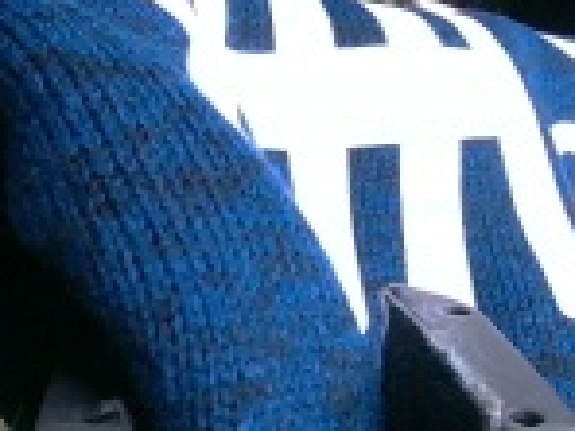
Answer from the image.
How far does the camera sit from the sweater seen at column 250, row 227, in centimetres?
Its depth is about 8.3 centimetres.
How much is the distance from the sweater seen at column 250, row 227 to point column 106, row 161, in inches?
0.6 inches
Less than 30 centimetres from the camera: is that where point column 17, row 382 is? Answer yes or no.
yes
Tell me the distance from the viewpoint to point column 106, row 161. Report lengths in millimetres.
Estimated at 80 millimetres.
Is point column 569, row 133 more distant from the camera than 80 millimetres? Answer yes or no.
yes
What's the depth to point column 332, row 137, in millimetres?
Roughly 140 millimetres.
